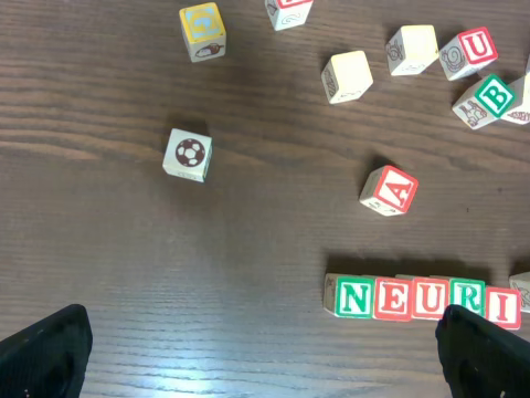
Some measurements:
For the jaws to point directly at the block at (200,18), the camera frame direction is up.
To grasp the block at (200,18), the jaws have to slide left.
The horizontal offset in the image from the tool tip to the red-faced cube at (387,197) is ten centimetres to the right.
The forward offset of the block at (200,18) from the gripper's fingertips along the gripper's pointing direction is twenty-four centimetres.
